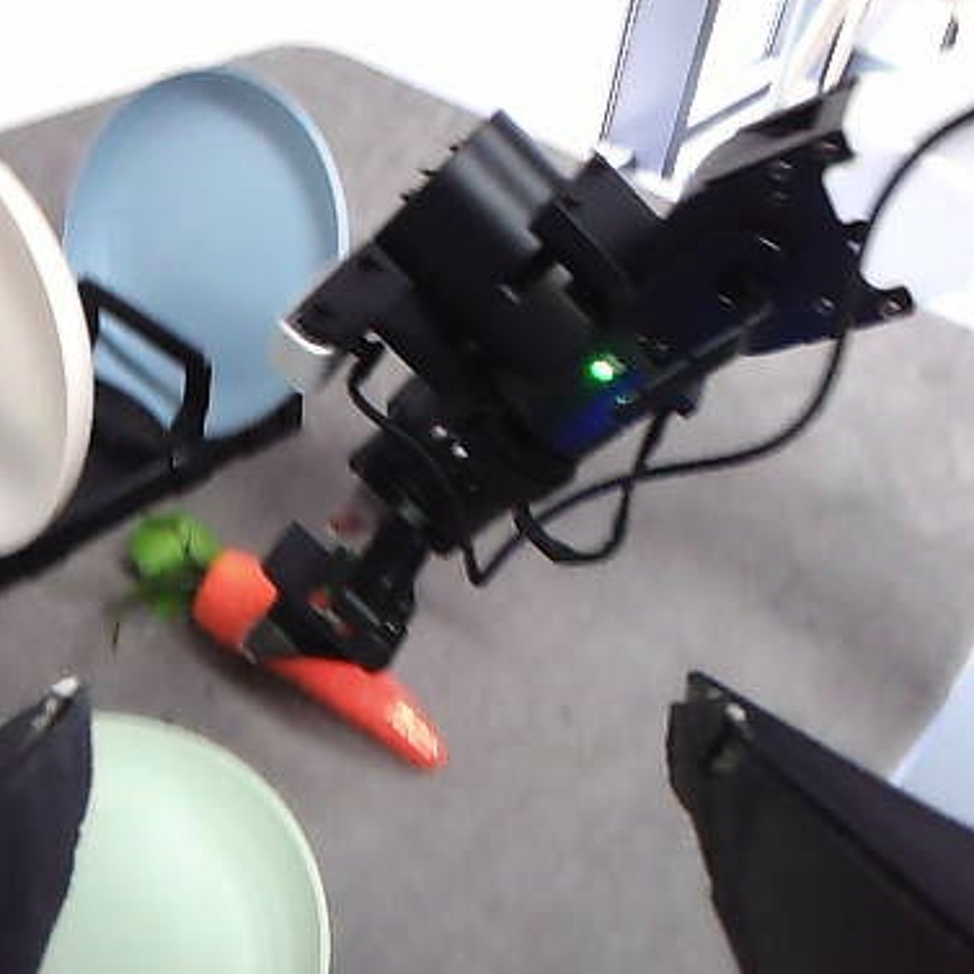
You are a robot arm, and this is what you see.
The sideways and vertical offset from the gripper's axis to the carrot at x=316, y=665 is 3.2 centimetres to the left and 19.2 centimetres down.
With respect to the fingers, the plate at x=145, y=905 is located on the left.
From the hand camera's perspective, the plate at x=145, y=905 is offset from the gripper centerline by 24.4 centimetres down.
